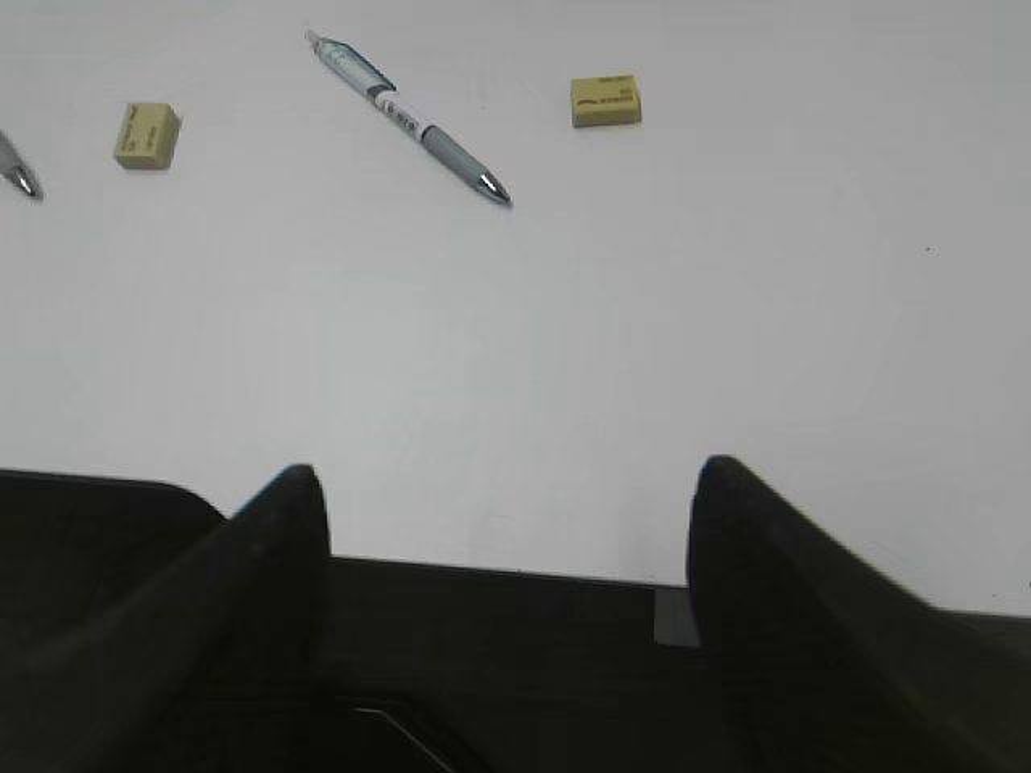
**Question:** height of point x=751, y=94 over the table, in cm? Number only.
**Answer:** 0.0

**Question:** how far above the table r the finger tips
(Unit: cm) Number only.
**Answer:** 19.9

